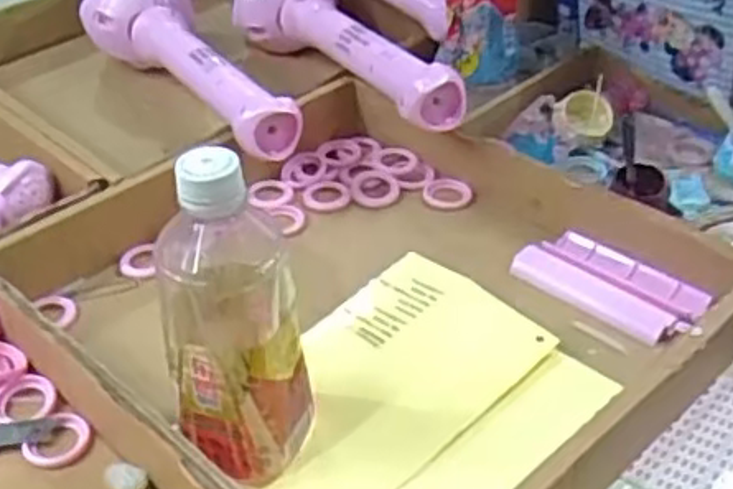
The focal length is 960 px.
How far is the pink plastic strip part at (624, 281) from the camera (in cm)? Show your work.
Opposite edges: (526, 245), (691, 328)
Actual size ≈ 12.3 cm
Apparent size = sqrt((691 - 526)^2 + (328 - 245)^2) = 185 px
Depth = focal length * actual size / apparent size = 960 * 12.3 / 185 = 63.8 cm
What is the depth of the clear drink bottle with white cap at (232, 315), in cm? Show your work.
Opposite edges: (202, 146), (256, 486)
Actual size ≈ 17.7 cm
Apparent size = sqrt((256 - 202)^2 + (486 - 146)^2) = 344 px
Depth = focal length * actual size / apparent size = 960 * 17.7 / 344 = 49.4 cm
